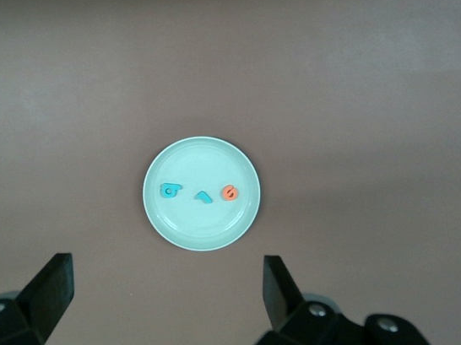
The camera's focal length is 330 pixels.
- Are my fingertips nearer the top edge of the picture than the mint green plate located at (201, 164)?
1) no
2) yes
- 1
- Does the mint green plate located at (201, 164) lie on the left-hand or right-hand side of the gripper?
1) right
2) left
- 1
